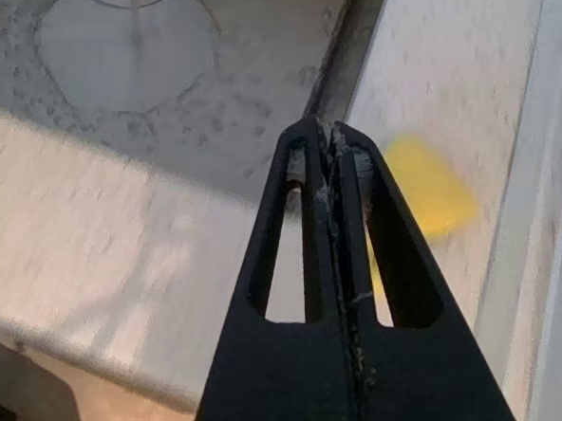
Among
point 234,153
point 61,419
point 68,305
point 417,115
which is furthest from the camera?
point 61,419

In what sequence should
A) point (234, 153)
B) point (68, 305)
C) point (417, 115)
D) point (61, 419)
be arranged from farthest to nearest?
point (61, 419), point (234, 153), point (417, 115), point (68, 305)

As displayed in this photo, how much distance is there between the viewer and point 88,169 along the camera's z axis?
334 mm

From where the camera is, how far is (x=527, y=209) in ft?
1.100

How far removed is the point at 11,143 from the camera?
13.03 inches

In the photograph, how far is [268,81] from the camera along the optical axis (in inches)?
24.40

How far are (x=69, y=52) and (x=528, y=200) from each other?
456mm

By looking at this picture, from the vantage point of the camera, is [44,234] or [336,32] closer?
[44,234]

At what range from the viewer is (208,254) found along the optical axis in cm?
33.0

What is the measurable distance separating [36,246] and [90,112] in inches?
11.52

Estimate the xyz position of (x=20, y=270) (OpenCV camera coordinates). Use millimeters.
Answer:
(-133, 31, 313)

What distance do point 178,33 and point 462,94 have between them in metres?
0.338

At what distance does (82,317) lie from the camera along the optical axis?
0.311 m

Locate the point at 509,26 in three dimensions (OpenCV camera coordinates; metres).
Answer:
(0.153, -0.124, 0.412)

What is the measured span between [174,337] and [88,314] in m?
0.044

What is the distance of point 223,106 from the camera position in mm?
604

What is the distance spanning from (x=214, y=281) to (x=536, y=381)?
16.4 centimetres

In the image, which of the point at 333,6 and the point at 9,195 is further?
the point at 333,6

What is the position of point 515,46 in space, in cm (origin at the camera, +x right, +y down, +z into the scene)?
(15.5, -10.9, 40.7)

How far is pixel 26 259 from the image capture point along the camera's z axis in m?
0.315

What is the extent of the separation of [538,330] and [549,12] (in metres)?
0.219

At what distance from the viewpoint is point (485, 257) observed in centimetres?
35.7

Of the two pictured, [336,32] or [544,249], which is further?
[336,32]
